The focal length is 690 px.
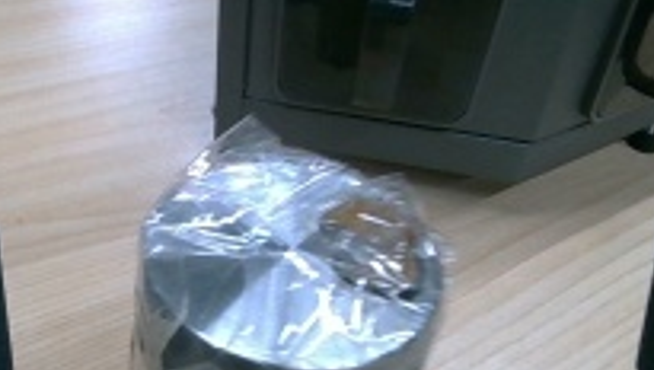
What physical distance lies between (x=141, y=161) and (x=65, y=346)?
11.2cm

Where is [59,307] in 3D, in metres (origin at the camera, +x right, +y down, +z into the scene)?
(-0.095, 0.043, 0.235)

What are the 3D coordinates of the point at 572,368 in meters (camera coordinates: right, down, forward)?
(0.086, 0.065, 0.253)

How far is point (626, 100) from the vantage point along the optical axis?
0.350 meters

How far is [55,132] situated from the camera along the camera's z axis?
32.1cm

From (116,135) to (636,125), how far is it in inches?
10.57

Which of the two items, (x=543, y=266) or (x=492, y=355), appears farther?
(x=543, y=266)

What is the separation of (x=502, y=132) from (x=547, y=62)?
0.035 metres

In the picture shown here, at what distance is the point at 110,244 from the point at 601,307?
0.194m

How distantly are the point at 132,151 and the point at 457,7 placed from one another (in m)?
0.156

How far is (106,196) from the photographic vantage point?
289 mm

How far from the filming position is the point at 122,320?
236 mm

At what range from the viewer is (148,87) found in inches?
14.46

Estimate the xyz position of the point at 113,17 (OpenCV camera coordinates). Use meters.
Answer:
(-0.136, -0.107, 0.432)

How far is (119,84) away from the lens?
0.367 m

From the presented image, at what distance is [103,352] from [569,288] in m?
0.183

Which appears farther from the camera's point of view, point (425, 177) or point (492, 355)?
point (425, 177)

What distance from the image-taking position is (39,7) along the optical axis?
42.8 centimetres

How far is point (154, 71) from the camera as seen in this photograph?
384mm

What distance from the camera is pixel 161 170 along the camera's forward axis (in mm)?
309

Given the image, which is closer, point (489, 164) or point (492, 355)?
point (492, 355)
